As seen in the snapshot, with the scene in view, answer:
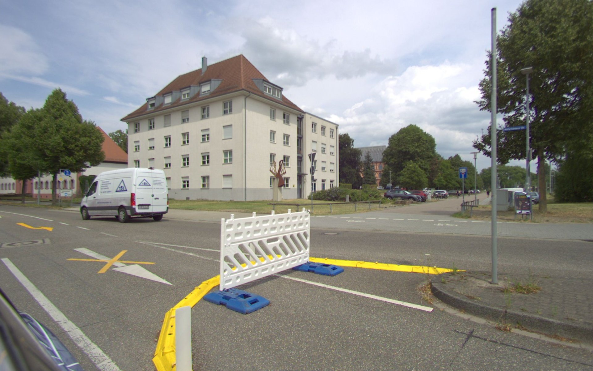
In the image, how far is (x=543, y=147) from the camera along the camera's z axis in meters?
16.8

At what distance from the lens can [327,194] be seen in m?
37.6

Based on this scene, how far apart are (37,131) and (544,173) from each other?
1530 inches

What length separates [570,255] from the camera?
6672mm

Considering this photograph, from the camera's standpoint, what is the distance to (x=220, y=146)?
1378 inches

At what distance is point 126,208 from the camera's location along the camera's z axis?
14668 mm

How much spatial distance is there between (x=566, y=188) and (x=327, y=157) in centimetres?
2931

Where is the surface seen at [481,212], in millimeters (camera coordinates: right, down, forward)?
(12032, 1758, 19566)

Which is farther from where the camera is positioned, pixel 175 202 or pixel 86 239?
pixel 175 202

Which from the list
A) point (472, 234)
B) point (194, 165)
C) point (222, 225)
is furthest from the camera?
point (194, 165)

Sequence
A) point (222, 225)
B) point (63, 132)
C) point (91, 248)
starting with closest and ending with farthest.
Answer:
point (91, 248)
point (222, 225)
point (63, 132)

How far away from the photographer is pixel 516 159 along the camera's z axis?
17.9m

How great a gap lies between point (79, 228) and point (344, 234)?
35.7 ft

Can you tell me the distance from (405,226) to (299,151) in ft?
106

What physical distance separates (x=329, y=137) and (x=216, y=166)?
21327 mm

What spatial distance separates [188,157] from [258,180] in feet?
32.3

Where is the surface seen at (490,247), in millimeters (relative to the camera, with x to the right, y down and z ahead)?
(5007, 1537, 7759)

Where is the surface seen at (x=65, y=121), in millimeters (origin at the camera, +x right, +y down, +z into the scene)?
(-21686, -5906, 29540)

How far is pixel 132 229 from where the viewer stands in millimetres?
12525

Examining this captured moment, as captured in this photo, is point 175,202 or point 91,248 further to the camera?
point 175,202

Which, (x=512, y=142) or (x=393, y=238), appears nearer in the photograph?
(x=393, y=238)

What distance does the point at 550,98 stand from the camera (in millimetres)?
15361

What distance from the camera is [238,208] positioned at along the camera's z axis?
22963mm
